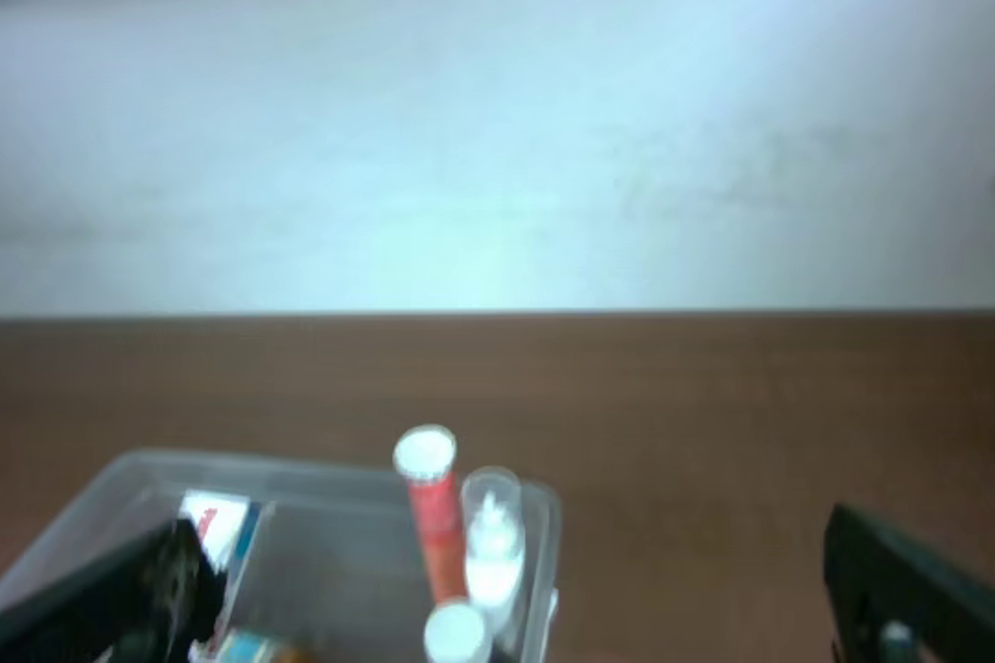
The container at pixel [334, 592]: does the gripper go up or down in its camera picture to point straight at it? The gripper should go down.
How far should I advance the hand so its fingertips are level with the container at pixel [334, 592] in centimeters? Approx. 23.5 cm.
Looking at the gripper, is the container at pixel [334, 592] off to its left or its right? The answer is left.
